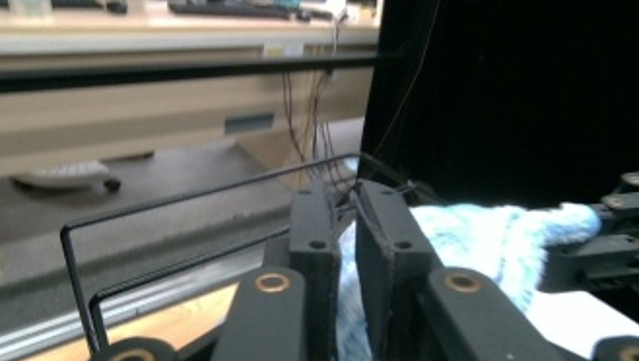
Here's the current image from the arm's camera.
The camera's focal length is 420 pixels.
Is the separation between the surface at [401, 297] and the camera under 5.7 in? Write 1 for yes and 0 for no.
1
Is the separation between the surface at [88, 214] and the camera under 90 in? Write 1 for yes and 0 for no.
1
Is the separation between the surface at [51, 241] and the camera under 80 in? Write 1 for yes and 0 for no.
1
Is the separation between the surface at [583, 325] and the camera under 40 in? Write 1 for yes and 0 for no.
1
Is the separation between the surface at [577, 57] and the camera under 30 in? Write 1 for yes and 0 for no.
0
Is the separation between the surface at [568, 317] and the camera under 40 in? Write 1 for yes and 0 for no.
1
